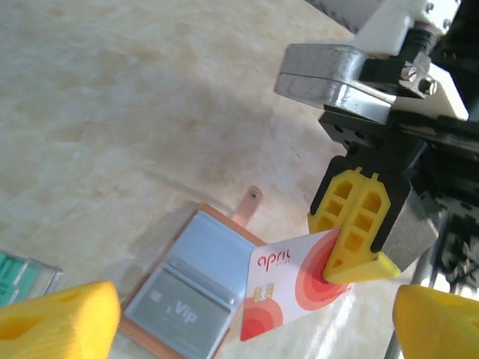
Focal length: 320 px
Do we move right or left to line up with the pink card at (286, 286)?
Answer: right
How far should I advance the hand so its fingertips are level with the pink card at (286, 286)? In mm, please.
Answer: 54 millimeters
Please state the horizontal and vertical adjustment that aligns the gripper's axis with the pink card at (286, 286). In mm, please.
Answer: 16 millimeters right; 47 millimeters down
